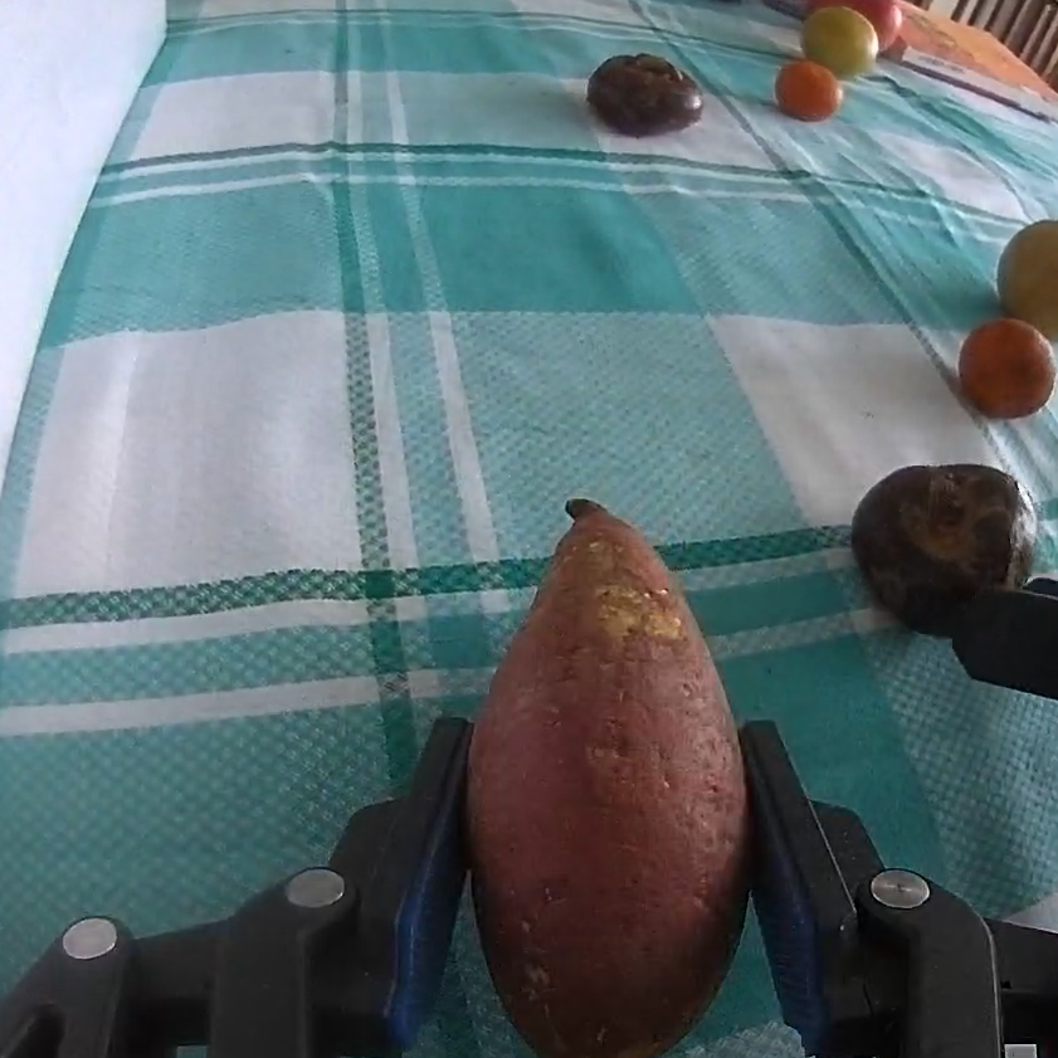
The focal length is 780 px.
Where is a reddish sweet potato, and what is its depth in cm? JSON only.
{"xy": [603, 817], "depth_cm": 8.6}
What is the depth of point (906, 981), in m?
0.063
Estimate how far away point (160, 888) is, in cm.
10.3
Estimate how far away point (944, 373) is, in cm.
23.1
